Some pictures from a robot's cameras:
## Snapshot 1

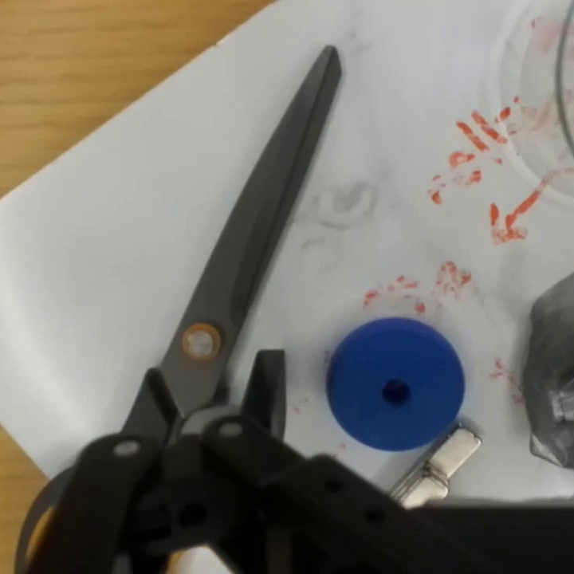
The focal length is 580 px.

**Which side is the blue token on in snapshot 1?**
Right

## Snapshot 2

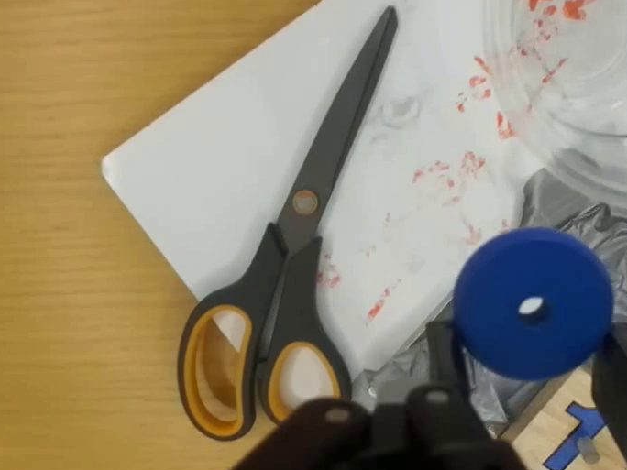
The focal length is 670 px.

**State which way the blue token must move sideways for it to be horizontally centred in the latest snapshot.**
Left

